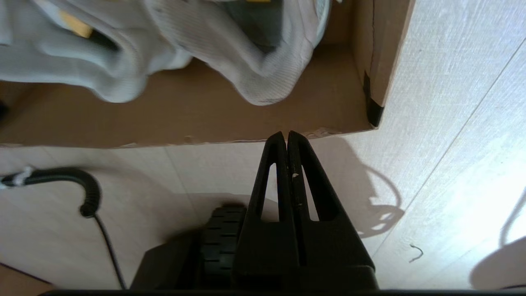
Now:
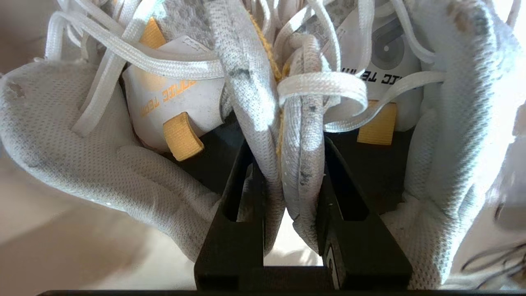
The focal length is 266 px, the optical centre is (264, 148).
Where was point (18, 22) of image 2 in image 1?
out of view
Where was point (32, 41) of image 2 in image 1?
out of view
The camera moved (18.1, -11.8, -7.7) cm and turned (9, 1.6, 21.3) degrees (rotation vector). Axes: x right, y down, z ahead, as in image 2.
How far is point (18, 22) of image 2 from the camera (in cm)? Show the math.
Match in image 1: out of view, so can't triangulate
Estimated depth ≈ 21.5 cm
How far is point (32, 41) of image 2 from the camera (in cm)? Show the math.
Match in image 1: out of view, so can't triangulate
Estimated depth ≈ 22.6 cm
